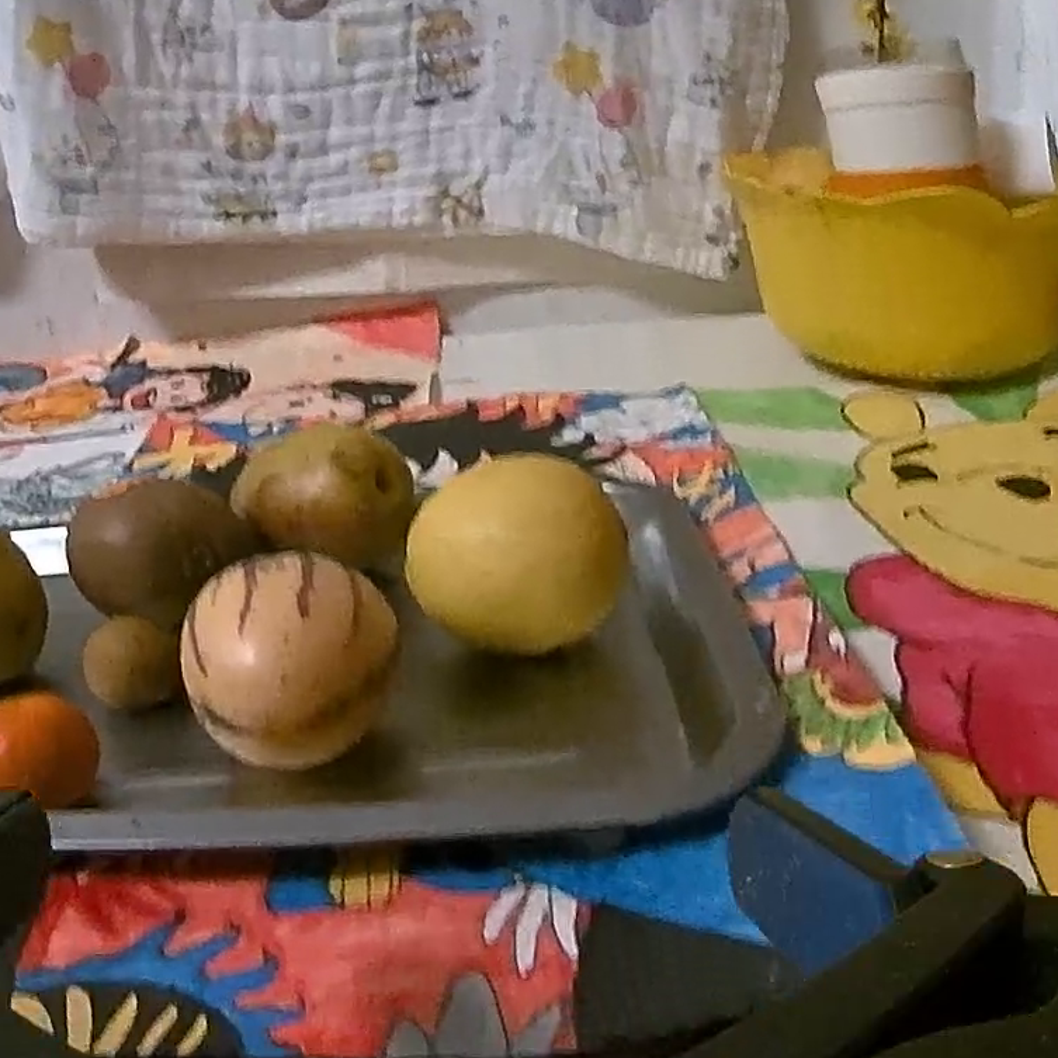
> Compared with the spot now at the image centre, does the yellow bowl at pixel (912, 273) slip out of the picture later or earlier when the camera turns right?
later
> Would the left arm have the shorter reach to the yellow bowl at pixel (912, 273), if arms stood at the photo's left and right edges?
no
